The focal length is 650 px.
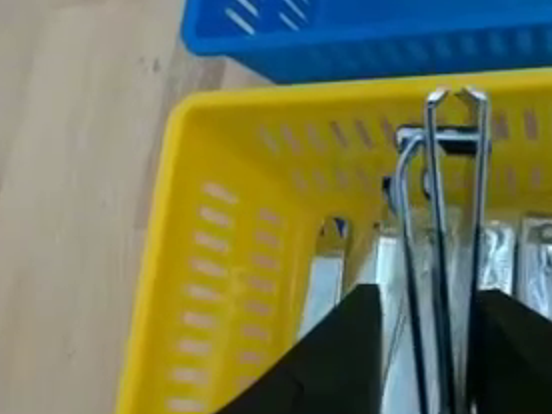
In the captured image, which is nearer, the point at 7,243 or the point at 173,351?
the point at 173,351

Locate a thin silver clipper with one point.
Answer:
[437, 217]

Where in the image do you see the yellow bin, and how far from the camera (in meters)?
(207, 259), 0.175 meters

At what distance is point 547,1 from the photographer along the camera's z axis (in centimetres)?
19.6

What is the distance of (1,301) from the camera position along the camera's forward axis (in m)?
0.25

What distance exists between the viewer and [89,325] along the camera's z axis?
22.9 cm

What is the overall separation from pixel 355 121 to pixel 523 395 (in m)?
0.10

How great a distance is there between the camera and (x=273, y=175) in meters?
0.19

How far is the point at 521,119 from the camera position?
14.6 centimetres

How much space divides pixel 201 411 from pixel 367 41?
0.10 metres

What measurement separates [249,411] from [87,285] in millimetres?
182

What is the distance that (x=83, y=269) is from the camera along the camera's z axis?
239mm

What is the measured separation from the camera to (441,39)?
0.15 meters

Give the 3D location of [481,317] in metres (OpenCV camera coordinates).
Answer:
(0.031, 0.016, 0.093)

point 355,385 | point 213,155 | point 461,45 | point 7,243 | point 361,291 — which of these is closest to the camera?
point 355,385

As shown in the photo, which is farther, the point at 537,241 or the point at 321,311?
the point at 321,311

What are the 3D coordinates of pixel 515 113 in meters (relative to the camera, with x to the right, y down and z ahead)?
(0.055, -0.022, 0.144)

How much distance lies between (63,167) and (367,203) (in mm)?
125

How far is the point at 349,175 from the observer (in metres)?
0.18
